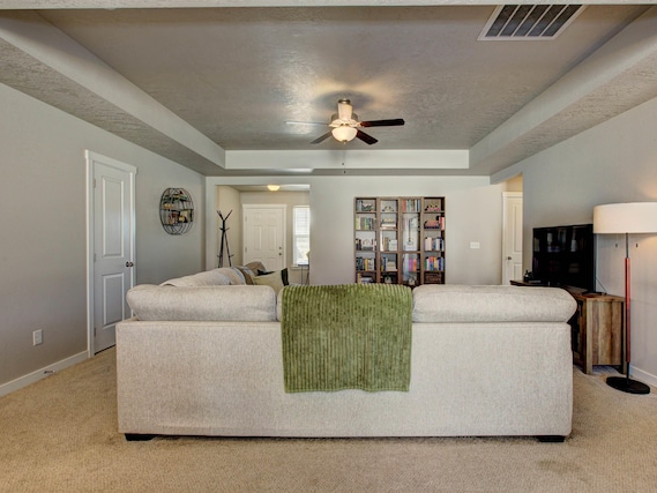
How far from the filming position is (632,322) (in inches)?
112

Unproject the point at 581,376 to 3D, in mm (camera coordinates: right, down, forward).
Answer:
(2063, 1063, 2759)

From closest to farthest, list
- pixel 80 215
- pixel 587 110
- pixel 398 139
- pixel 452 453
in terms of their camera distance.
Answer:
pixel 452 453
pixel 587 110
pixel 80 215
pixel 398 139

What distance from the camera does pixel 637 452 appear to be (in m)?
1.74

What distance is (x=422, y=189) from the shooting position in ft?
19.7

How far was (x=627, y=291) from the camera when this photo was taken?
255cm

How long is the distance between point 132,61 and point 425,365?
3.08m

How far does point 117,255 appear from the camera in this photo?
3.85 meters

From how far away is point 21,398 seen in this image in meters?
2.55

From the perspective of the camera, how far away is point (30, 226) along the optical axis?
9.43ft

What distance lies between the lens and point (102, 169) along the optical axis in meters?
3.63

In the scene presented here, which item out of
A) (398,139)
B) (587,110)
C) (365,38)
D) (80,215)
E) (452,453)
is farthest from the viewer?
(398,139)

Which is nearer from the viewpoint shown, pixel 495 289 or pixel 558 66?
pixel 495 289

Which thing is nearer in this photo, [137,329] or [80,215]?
[137,329]

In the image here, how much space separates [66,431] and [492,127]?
480cm

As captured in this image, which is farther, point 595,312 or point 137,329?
point 595,312

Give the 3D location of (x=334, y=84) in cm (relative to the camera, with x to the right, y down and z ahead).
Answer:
(6, -145, 314)

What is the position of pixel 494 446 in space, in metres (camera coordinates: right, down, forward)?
(0.87, 1.04, 1.79)

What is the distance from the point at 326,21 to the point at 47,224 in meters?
2.75

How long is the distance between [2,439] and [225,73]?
9.30 ft

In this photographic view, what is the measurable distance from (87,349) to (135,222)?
4.70 ft

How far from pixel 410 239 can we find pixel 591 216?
10.2 feet

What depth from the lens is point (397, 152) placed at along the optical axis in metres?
5.34
